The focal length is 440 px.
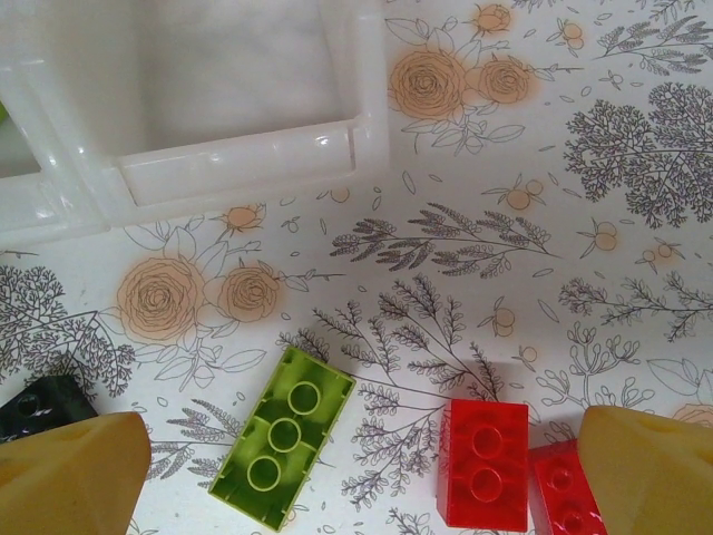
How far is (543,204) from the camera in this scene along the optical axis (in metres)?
0.219

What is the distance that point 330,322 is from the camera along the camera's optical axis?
0.665 feet

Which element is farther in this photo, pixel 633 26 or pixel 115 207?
pixel 633 26

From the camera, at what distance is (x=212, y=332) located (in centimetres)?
20.0

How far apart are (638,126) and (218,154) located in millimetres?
215

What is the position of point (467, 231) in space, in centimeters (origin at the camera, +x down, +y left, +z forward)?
(-1.8, -5.3, 21.4)

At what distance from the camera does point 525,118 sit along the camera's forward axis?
0.228m

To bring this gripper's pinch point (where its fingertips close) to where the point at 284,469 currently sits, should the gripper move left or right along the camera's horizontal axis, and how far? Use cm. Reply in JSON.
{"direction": "left", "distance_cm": 3.1}

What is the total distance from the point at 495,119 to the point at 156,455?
229 mm

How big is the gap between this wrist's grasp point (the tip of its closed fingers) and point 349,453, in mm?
108

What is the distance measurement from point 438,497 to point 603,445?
11.8cm

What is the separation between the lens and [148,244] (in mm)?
207

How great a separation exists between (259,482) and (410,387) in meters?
0.075

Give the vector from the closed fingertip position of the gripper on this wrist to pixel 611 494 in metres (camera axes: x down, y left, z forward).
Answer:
(0.009, -0.048, -0.009)

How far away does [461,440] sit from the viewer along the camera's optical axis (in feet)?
0.565

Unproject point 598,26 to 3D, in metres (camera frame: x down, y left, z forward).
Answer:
(-0.136, -0.135, 0.242)

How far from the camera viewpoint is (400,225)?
0.214 metres

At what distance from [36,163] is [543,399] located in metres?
0.267

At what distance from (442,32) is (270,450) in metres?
0.227

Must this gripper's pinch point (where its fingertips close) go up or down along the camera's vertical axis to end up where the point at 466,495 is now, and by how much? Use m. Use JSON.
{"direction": "down", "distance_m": 0.053}

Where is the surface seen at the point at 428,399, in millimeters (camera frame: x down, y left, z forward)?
(60, -31, 197)

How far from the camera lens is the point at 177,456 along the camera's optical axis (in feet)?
0.617

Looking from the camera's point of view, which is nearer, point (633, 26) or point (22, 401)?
point (22, 401)

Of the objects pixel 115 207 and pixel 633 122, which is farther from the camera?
pixel 633 122

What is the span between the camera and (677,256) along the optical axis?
0.708 feet

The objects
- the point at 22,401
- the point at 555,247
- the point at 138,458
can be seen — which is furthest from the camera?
the point at 555,247

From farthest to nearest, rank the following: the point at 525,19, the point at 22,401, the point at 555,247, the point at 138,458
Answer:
the point at 525,19
the point at 555,247
the point at 22,401
the point at 138,458
